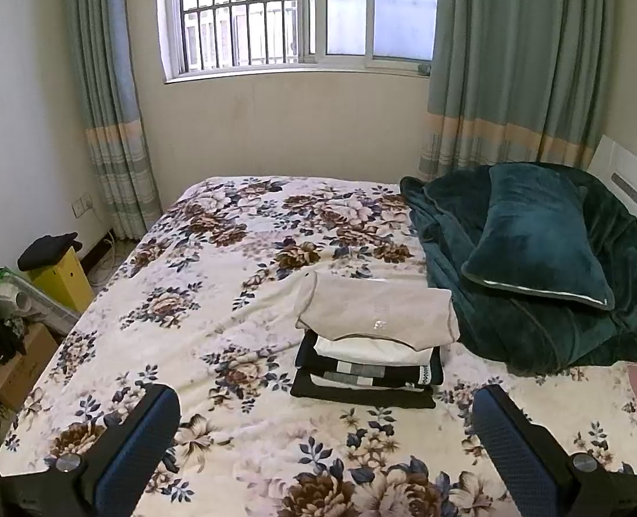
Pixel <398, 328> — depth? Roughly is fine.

~0.7 meters

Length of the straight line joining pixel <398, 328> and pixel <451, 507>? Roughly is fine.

~0.4 meters

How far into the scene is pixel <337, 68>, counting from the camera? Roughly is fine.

~1.6 meters

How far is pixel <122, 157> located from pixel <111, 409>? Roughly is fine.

~1.7 meters

